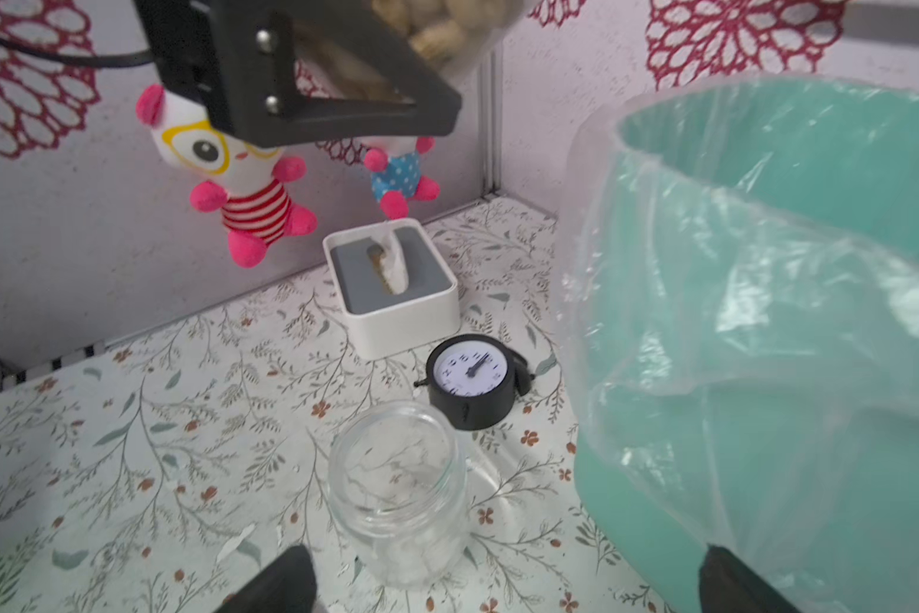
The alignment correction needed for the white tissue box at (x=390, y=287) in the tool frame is 14 cm left and 6 cm down.
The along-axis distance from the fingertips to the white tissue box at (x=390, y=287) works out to 37 cm.
